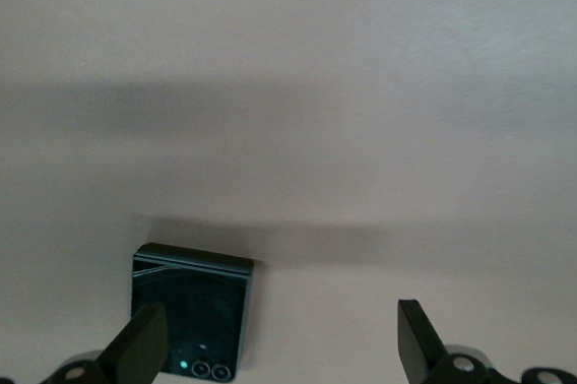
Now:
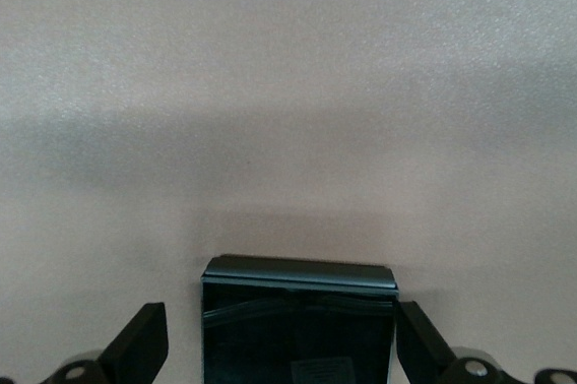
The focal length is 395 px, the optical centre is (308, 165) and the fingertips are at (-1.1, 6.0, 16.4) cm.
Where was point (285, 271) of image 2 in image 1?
[188, 258]
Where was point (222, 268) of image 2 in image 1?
[148, 252]
